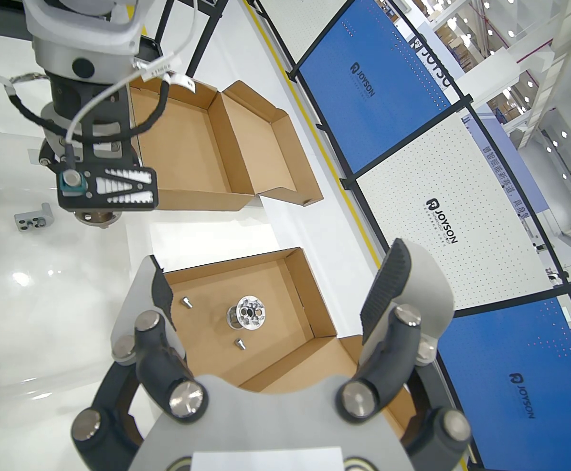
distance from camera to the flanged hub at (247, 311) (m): 0.39
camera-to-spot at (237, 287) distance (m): 0.45
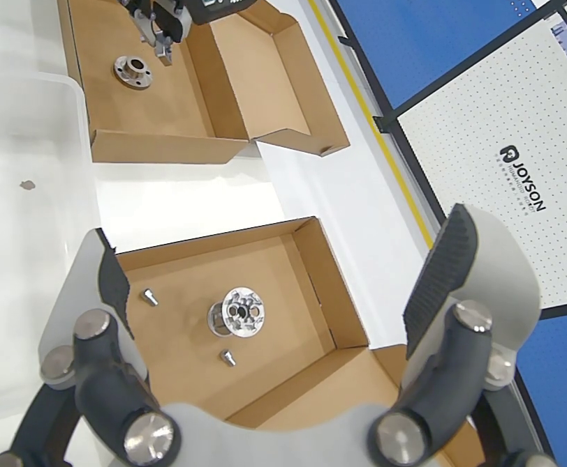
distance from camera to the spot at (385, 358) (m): 0.48
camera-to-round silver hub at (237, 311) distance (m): 0.40
